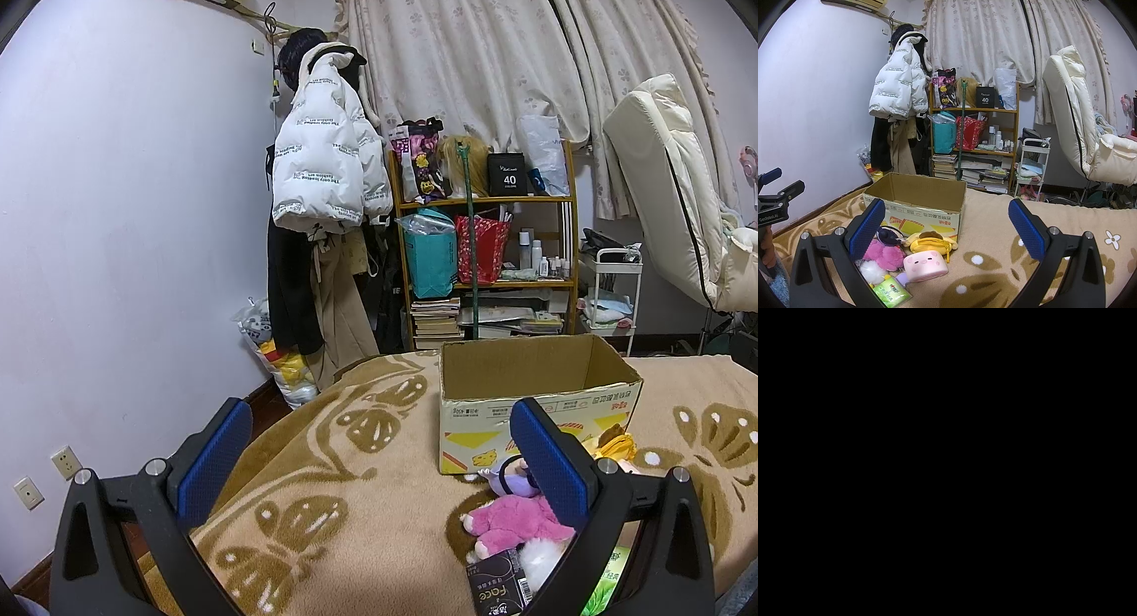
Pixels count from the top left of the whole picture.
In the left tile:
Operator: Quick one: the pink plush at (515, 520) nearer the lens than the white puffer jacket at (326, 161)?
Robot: Yes
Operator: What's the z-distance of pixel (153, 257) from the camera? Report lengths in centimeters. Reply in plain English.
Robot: In camera coordinates, pixel (153, 257) has a depth of 79.9 cm.
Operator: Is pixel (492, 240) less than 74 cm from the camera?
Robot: No
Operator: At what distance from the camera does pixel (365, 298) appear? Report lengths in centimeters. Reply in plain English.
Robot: Seen from the camera, pixel (365, 298) lies at a depth of 128.4 cm.
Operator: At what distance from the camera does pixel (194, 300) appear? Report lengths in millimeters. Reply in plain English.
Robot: Pixel (194, 300) is at a depth of 958 mm.
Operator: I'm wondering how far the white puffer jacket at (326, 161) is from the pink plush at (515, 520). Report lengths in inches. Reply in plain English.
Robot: Going straight from the pink plush at (515, 520) to the white puffer jacket at (326, 161) covers 36.0 in.
